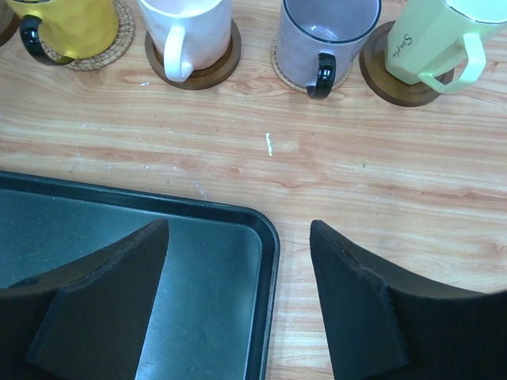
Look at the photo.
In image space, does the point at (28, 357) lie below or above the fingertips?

below

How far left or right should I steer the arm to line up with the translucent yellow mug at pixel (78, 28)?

6.4 inches to the left

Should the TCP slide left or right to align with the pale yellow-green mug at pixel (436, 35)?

right

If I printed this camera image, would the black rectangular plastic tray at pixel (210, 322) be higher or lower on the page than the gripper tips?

lower

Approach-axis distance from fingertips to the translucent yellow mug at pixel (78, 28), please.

8.9 inches

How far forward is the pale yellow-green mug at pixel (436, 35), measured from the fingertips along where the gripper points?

7.7 inches

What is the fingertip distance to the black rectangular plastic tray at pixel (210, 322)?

7.3 inches

